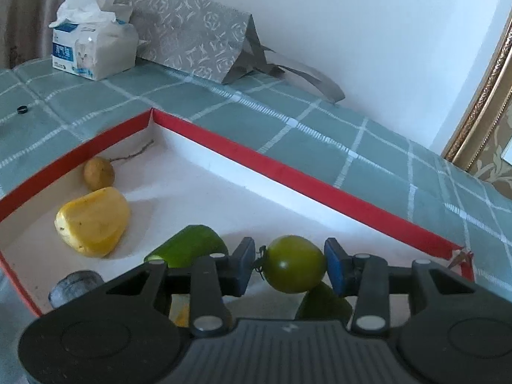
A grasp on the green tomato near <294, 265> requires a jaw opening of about 3 cm.
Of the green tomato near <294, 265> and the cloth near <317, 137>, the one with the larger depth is the cloth.
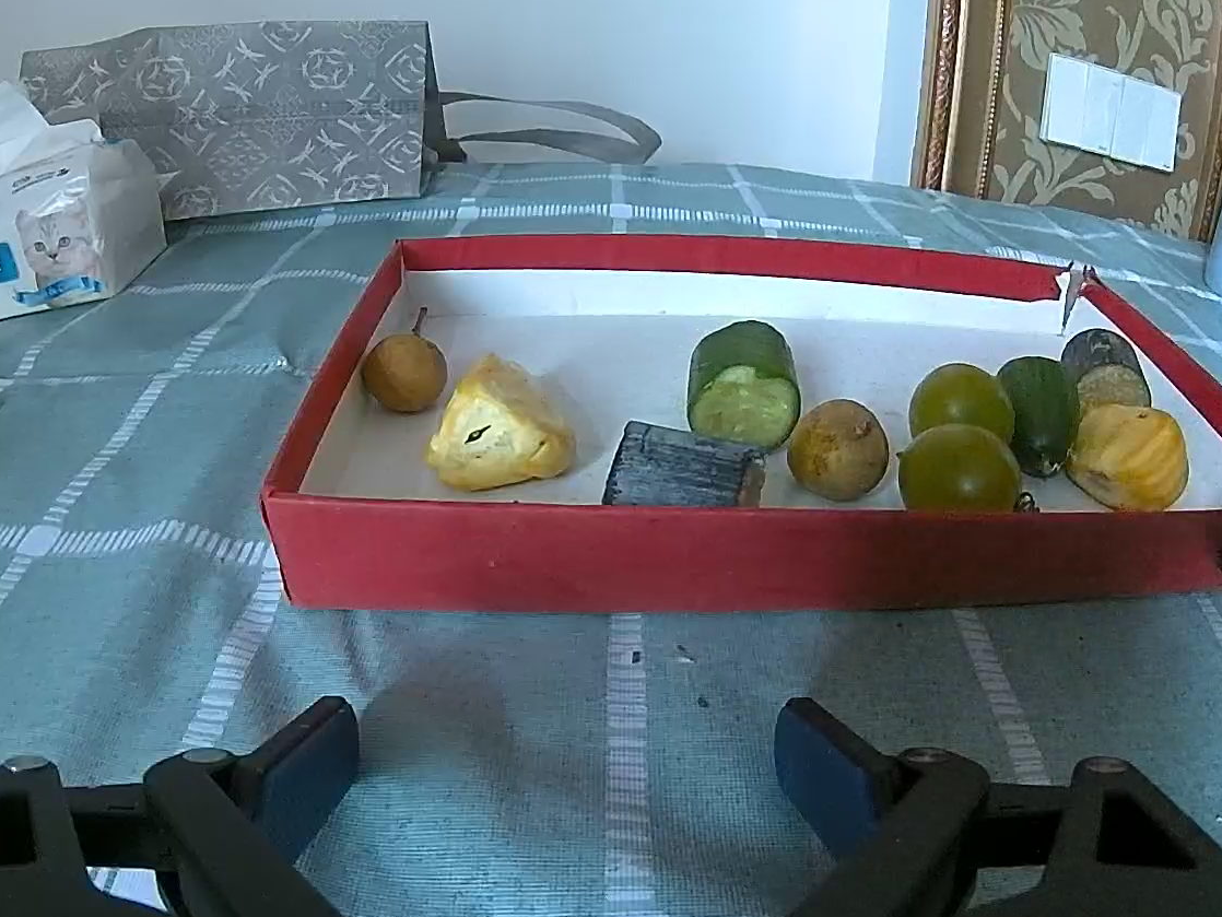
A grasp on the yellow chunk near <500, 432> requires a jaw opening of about 4 cm.
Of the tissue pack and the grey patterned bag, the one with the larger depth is the grey patterned bag.
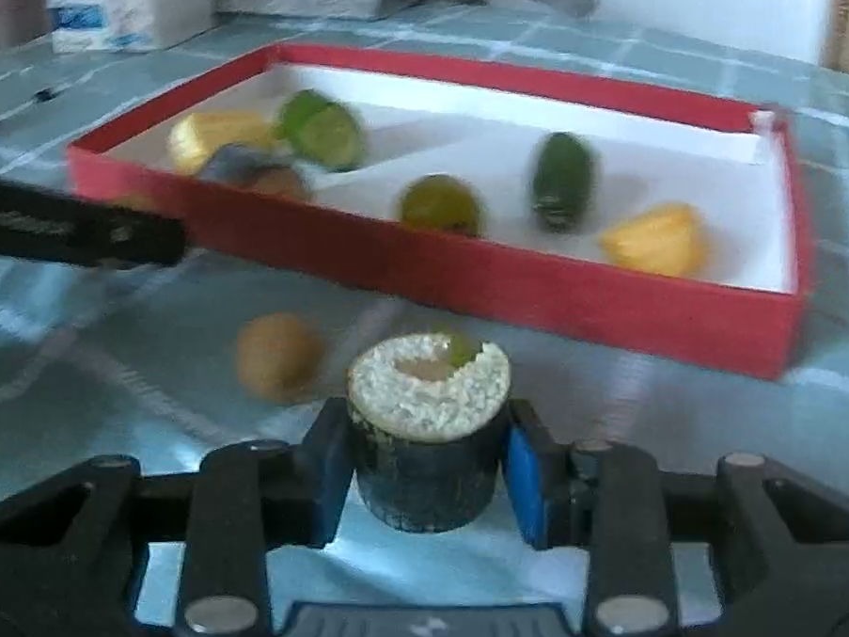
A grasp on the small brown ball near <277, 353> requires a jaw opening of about 3 cm.
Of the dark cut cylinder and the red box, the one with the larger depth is the red box.
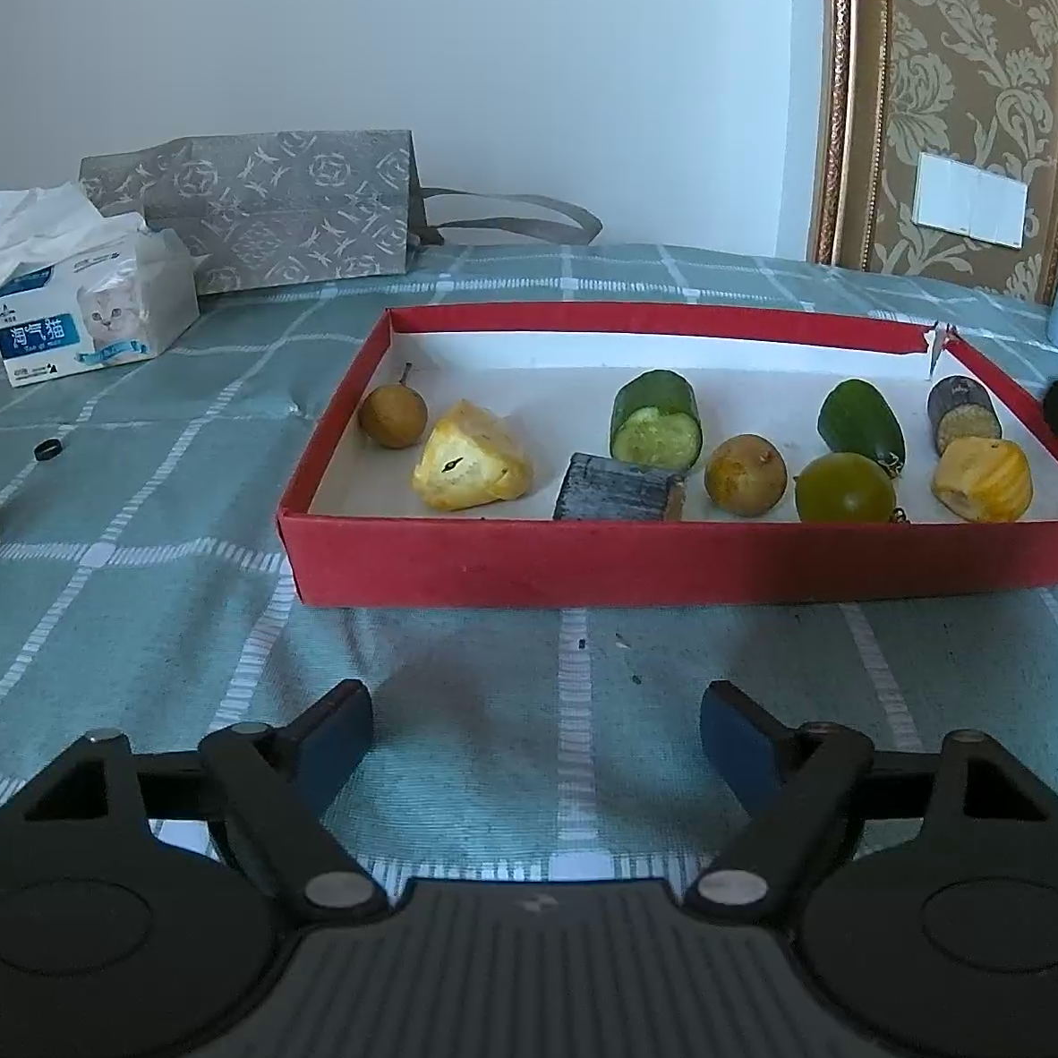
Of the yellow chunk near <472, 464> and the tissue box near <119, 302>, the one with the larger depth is the tissue box.
